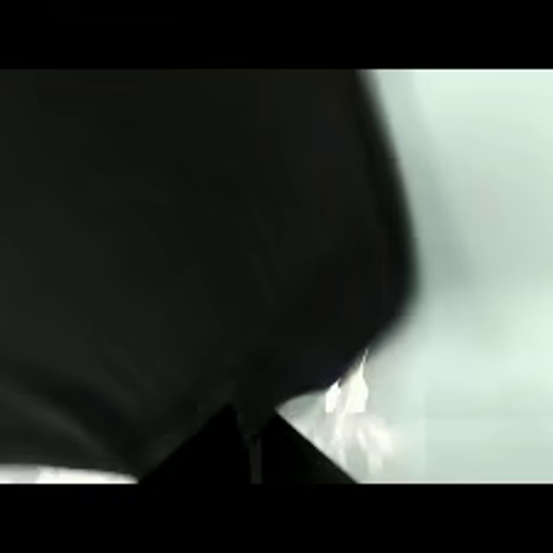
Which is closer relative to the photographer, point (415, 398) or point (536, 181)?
point (536, 181)

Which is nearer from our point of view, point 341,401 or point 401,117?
point 401,117

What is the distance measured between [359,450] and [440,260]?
0.084 m

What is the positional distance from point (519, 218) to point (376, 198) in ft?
0.115

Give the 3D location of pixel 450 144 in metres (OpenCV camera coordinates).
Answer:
(0.049, -0.038, 0.132)

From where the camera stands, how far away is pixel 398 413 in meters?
0.186

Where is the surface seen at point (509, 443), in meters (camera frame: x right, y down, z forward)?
(0.081, 0.041, 0.171)

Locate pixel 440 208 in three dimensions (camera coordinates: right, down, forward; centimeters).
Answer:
(5.0, -2.5, 14.3)

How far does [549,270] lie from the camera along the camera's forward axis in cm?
13.8

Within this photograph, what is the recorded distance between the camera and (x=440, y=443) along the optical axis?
0.605 feet

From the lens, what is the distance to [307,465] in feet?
0.459

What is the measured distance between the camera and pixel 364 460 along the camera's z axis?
0.206 meters

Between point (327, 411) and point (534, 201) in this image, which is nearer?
point (534, 201)

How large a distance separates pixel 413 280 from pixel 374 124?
0.044 m

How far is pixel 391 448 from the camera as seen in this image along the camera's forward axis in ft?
0.644

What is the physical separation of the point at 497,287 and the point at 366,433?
2.91 inches

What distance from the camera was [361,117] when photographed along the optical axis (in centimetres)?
14.1

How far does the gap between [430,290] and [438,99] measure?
52 millimetres

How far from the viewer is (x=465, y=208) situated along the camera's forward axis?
140 millimetres

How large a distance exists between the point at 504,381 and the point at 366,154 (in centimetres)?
7.6

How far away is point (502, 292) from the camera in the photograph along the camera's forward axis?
0.484ft
